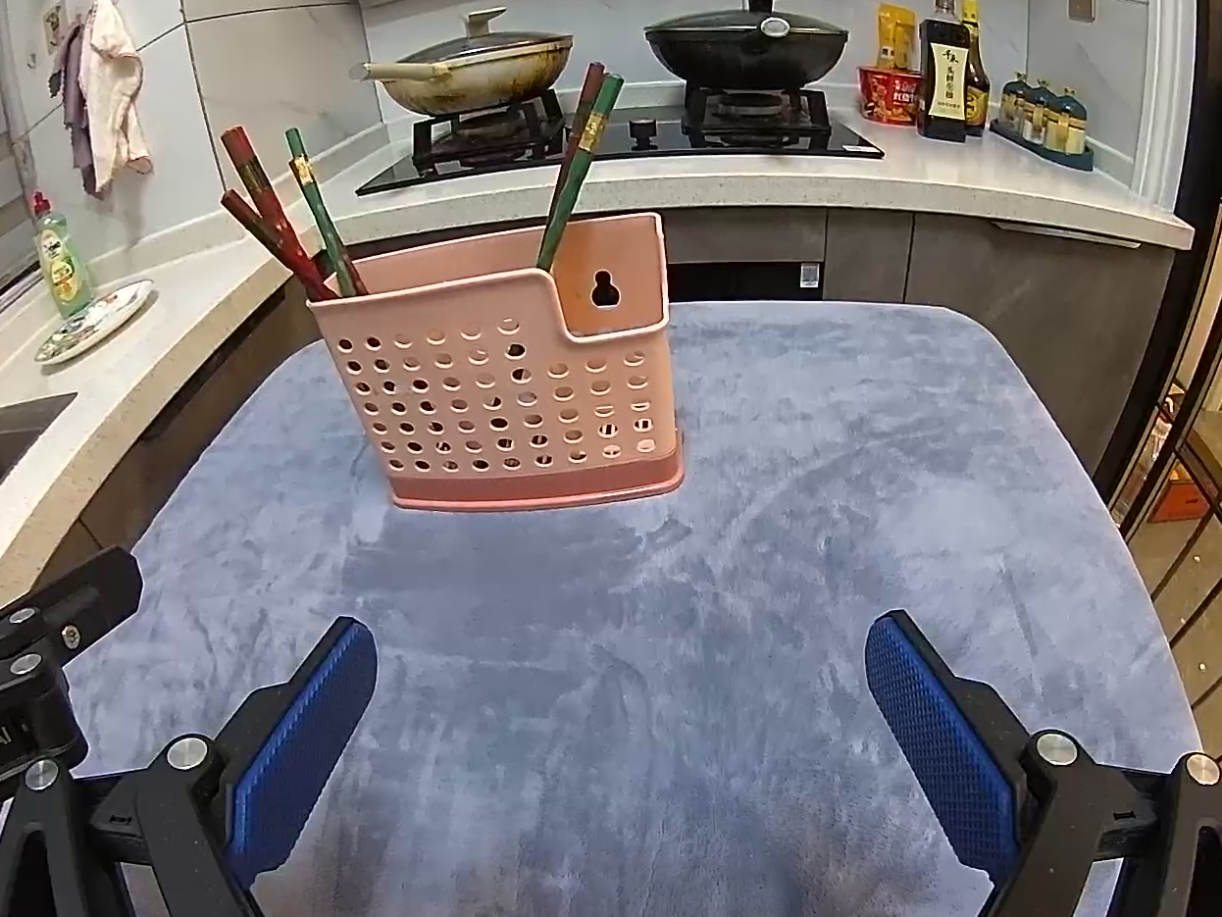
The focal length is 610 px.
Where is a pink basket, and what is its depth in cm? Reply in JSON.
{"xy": [500, 382], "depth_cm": 30.2}
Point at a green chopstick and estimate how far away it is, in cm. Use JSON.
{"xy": [566, 200], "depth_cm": 26.8}
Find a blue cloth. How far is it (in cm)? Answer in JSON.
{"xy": [620, 819], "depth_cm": 21.2}
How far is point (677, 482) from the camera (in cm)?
35.4
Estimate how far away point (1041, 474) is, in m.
0.323
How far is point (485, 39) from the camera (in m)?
0.752
